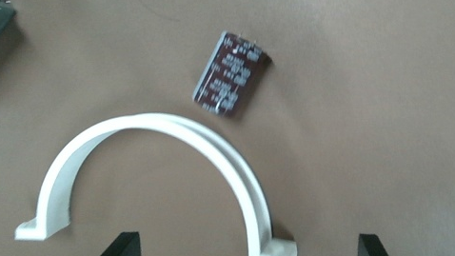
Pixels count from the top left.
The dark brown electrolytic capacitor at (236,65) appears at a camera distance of 21.3 centimeters.
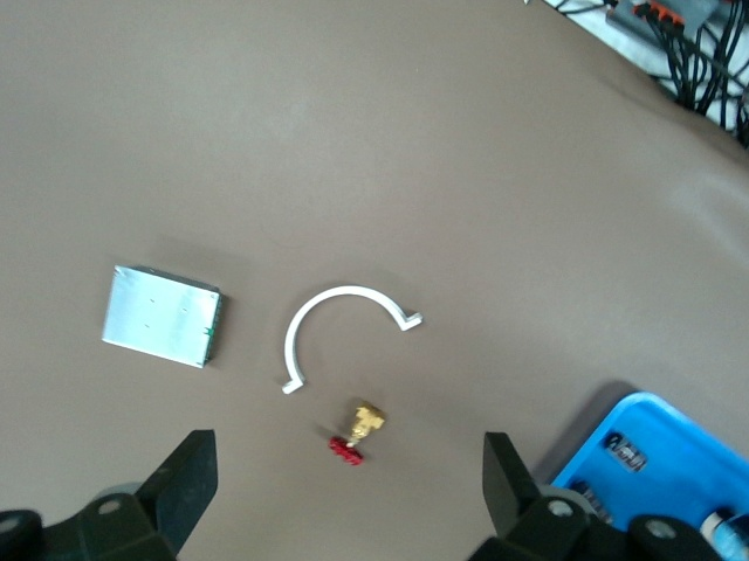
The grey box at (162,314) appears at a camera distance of 56.0 centimeters.
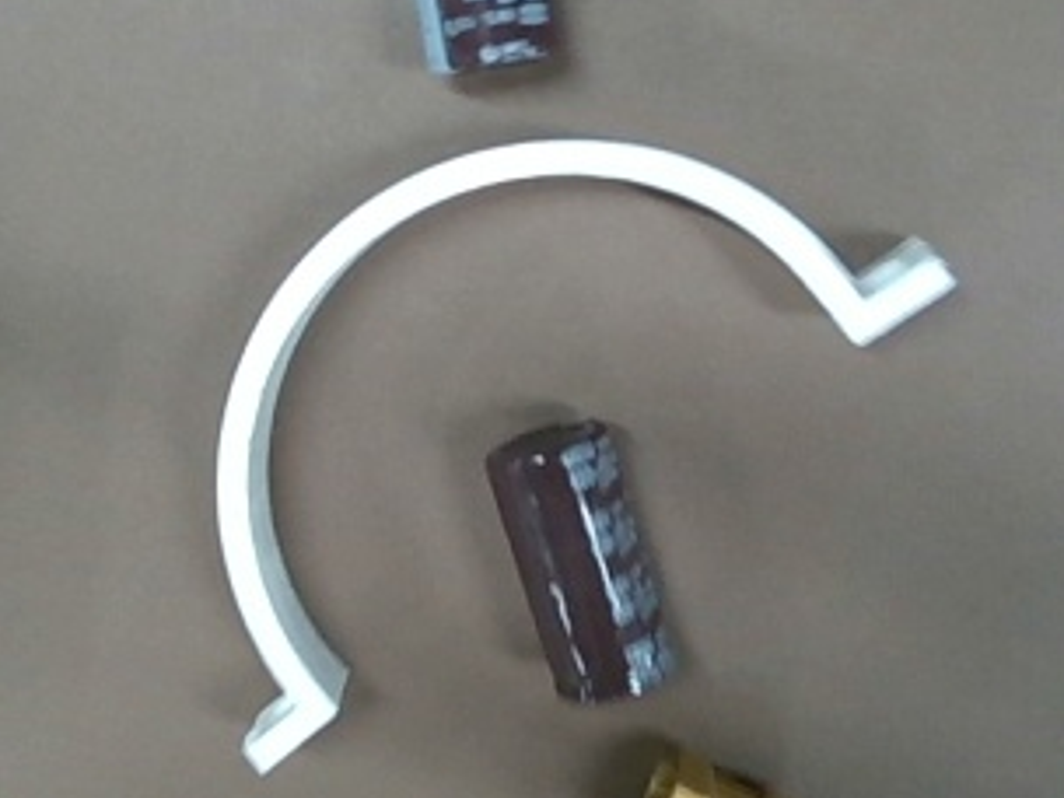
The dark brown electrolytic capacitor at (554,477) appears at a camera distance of 30.7 centimeters.
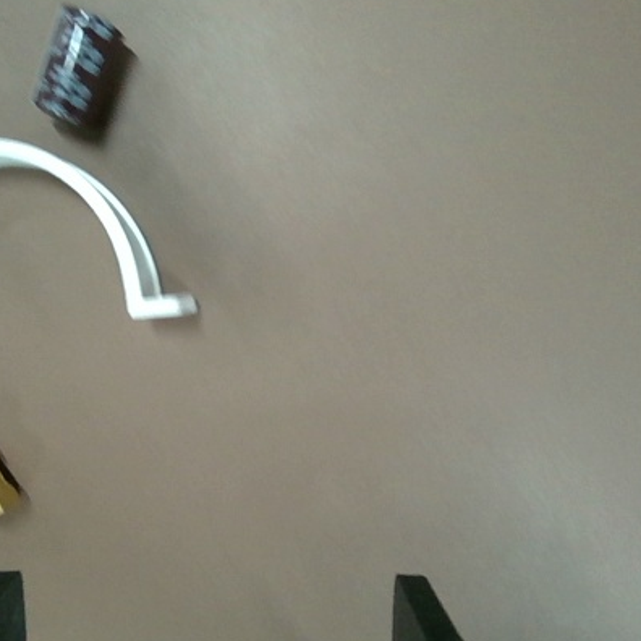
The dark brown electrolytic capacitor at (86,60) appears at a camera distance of 28.2 centimeters.
